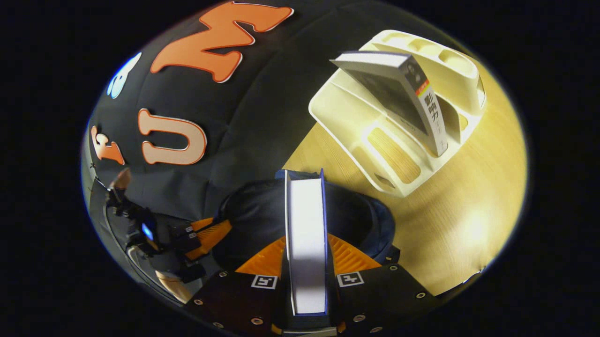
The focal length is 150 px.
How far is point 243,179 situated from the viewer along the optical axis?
706mm

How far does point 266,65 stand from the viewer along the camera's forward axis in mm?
322

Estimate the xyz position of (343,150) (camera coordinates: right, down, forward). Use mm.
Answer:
(132, -76, 446)

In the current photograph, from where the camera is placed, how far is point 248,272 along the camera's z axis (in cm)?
7.5

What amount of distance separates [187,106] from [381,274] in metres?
0.562

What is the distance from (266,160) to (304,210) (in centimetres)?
56.0

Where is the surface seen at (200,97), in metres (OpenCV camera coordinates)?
(-0.299, -0.257, 0.325)

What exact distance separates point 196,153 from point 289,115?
39.4cm

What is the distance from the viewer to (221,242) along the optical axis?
0.193 meters

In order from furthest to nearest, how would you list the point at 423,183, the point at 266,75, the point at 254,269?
the point at 266,75
the point at 423,183
the point at 254,269

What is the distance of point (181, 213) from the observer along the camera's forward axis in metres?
0.547

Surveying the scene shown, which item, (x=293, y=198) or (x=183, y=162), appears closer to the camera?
(x=293, y=198)

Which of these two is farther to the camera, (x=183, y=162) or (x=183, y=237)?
(x=183, y=162)

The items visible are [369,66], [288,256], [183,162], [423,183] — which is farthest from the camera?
[183,162]

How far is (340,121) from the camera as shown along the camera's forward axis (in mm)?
326

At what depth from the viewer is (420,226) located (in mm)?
218

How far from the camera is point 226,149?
0.527 m

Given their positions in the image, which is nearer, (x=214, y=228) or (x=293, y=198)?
(x=293, y=198)

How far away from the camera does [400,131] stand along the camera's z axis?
294mm

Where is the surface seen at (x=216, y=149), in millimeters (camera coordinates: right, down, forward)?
(-318, -101, 508)

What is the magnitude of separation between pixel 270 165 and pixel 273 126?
239 mm

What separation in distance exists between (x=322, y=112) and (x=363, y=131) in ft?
0.458

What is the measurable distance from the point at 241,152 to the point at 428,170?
61.2 centimetres
